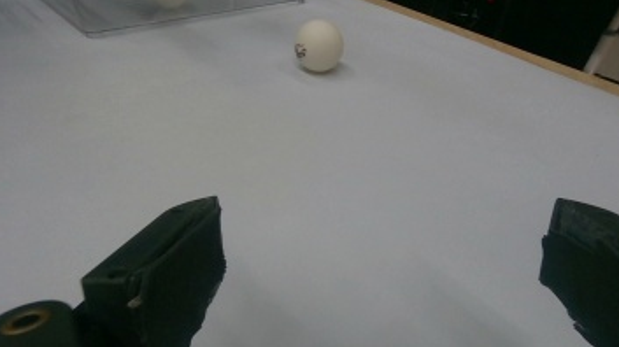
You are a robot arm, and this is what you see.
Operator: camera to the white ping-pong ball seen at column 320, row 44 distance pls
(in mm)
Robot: 296 millimetres.
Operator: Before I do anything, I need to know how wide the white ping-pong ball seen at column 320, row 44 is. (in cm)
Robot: 3.8 centimetres.
